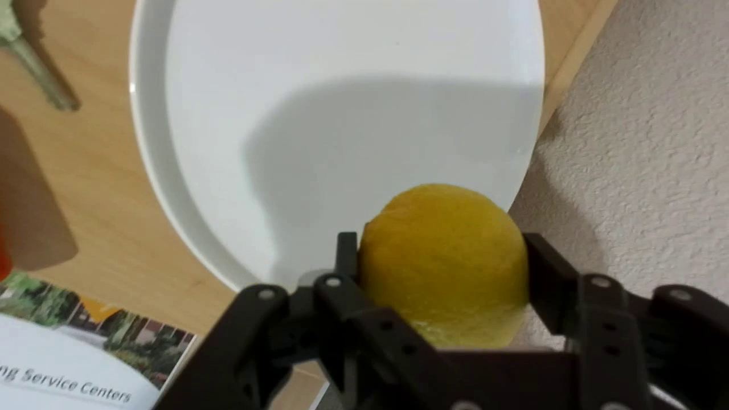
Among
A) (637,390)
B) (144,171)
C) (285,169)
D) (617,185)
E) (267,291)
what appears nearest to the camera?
(637,390)

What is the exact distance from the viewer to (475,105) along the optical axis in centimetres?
28.4

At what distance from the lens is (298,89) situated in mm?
218

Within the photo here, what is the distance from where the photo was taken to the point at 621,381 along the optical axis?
3.00 inches

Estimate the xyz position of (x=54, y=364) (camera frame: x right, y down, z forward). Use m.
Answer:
(-0.164, 0.083, 0.221)

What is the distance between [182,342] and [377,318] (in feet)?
0.662

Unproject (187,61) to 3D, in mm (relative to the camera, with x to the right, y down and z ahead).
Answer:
(-79, -65, 185)

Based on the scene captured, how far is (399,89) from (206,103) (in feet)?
0.368

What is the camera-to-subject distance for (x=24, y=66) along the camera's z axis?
0.159 metres

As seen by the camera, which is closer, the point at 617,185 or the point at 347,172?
the point at 347,172

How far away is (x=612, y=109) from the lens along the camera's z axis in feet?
1.394

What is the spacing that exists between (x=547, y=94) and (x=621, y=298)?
0.837 ft

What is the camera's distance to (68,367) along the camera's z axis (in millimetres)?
224

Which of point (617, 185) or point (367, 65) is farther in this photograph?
point (617, 185)

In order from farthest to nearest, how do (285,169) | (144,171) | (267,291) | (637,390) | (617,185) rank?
(617,185), (285,169), (144,171), (267,291), (637,390)

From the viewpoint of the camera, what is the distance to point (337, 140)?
237mm

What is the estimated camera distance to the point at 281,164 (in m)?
0.222

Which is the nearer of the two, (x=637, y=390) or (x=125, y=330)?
(x=637, y=390)

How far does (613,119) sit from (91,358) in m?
0.477

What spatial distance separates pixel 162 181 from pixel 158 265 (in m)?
0.045

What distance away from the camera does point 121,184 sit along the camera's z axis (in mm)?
186

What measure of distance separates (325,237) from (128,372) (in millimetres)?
137

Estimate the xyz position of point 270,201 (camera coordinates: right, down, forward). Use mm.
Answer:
(-51, -3, 223)
